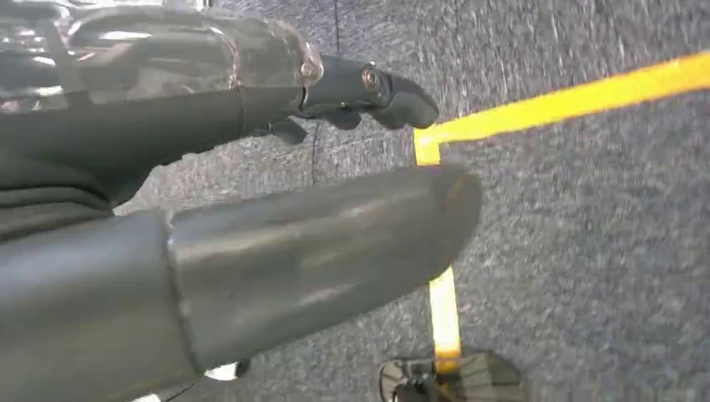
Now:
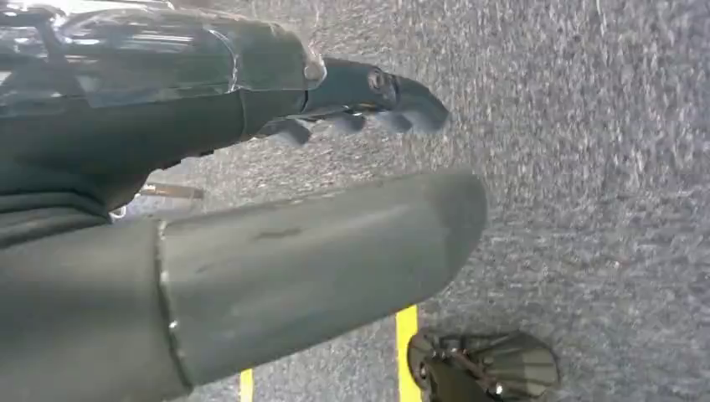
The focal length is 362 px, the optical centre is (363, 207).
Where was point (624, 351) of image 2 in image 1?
[570, 373]
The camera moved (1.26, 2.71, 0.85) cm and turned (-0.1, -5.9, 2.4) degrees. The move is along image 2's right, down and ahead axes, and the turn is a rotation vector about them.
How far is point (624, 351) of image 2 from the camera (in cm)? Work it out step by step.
Match in image 1: (570, 373)
Lens distortion: small
Corrected for the turn = (570, 373) rotated by (0.1, 5.9, -2.4) degrees = (630, 374)
Disparity in y = 374 - 351 = 23 px
Pixels from centre = 374 - 207 = 167 px
Depth = (focal length * move down - pixels from centre * move ahead) / disparity = (362 * 2.71 - 167 * 0.85) / 23 = (981.02 - 141.95) / 23 = 839.07 / 23 = 36.5 cm
